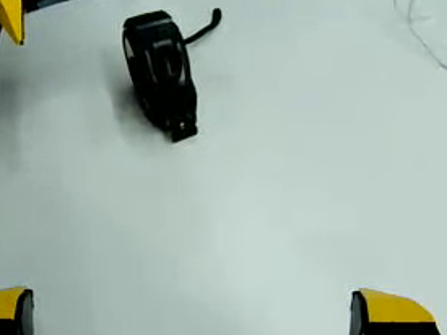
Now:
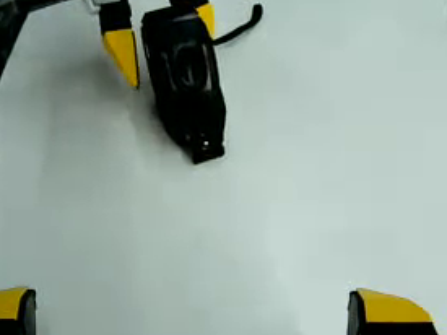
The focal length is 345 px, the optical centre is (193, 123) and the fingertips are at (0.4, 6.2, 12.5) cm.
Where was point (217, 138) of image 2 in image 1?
[192, 121]
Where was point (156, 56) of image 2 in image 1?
[140, 53]
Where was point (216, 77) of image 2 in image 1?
[188, 69]
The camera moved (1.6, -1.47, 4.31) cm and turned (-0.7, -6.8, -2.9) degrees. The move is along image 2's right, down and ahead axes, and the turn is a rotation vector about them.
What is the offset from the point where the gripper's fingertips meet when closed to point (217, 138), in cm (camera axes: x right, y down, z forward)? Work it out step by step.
Match in image 1: (192, 121)
Lens distortion: small
Without the rotation = (192, 121) rotated by (0.7, 6.8, 2.9) degrees = (233, 118)
Parallax in y = 118 - 138 = -20 px
Pixels from centre = 118 - 123 = -5 px
Depth = (focal length · move down - pixels from centre · move ahead) / parallax = (345 · (-1.47) - (-5) · 4.31) / (-20) = (-507.15 - (-21.55)) / (-20) = -485.6 / (-20) = 24.3 cm
Right of the camera = (x - centre x) · depth / focal length = (217 - 193) · 24.3 / 345 = 1.7 cm
Down from the camera = (y - centre y) · depth / focal length = (138 - 123) · 24.3 / 345 = 1.1 cm
Offset = (right, down, depth) - fingertips = (1.7, 1.1, 24.3) - (0.4, 6.2, 12.5) = (1.3, -5.1, 11.8) cm
If I closed now, would that point be between the fingertips? no
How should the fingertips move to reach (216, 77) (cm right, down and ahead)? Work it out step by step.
Match in image 1: (188, 69)
Lens distortion: small
Without the rotation = (188, 69) rotated by (0.7, 6.8, 2.9) degrees = (232, 65)
Parallax in x = 232 - 216 = 16 px
Pixels from centre = 232 - 193 = 39 px
Depth = (focal length · move right - pixels from centre · move ahead) / parallax = (345 · 1.6 - 39 · 4.31) / 16 = (552 - 168.09) / 16 = 383.91 / 16 = 24.0 cm
Right of the camera = (x - centre x) · depth / focal length = (216 - 193) · 24.0 / 345 = 1.6 cm
Down from the camera = (y - centre y) · depth / focal length = (77 - 123) · 24.0 / 345 = -3.2 cm
Offset = (right, down, depth) - fingertips = (1.6, -3.2, 24.0) - (0.4, 6.2, 12.5) = (1.2, -9.4, 11.5) cm
If I closed now, would that point be between the fingertips? no
